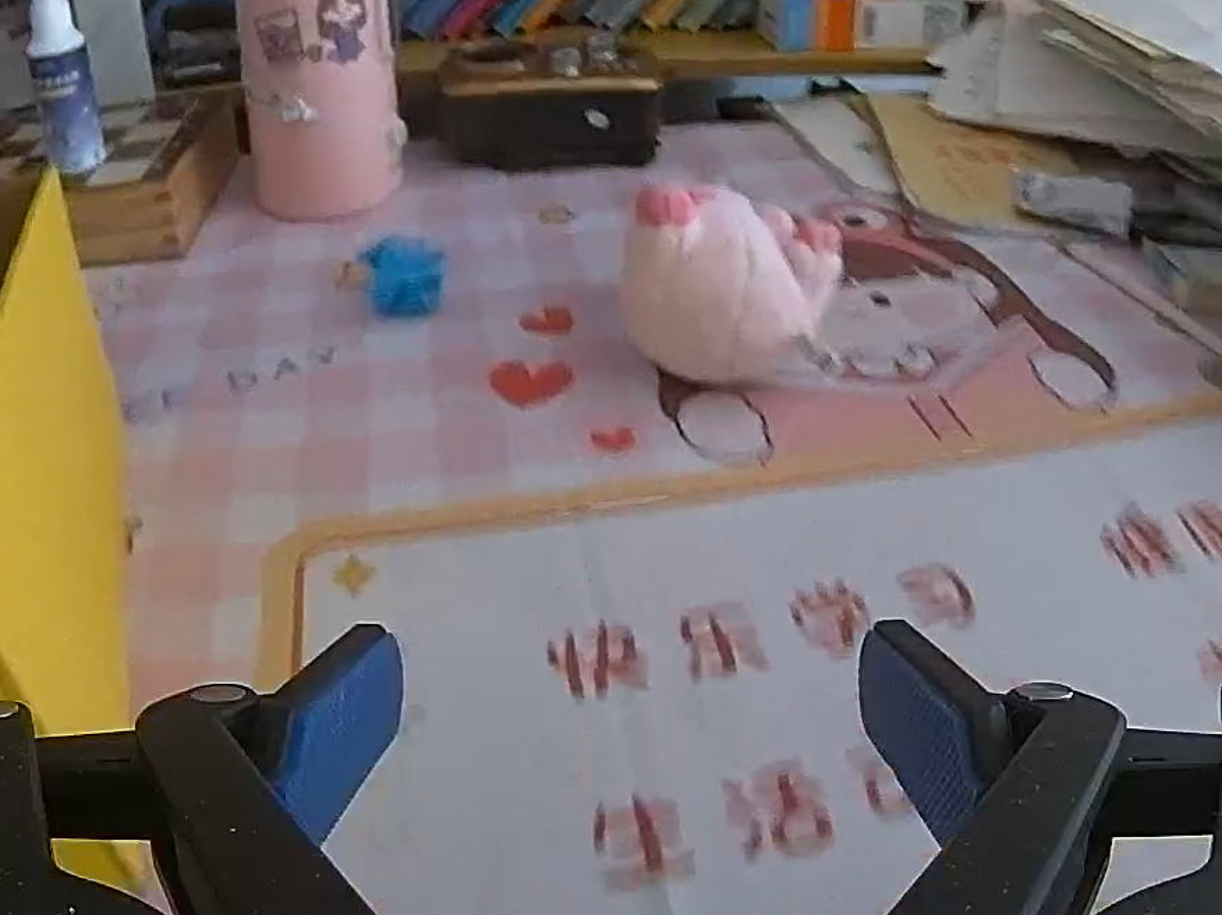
### I need the width of the pink plush toy.
(A) 0.077 m (B) 0.040 m (C) 0.149 m (D) 0.021 m
(A)

### Estimate how far from the lens the pink plush toy is.
(A) 0.203 m (B) 0.710 m (C) 0.379 m (D) 0.108 m
(C)

